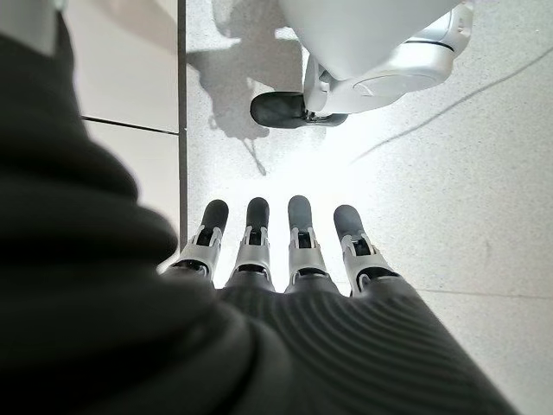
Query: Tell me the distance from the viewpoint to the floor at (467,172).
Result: It's about 54.8 cm away.
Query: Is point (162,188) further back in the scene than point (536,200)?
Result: no
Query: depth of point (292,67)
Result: 53.3 cm, roughly.
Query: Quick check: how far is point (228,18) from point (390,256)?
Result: The distance is about 57.0 cm.
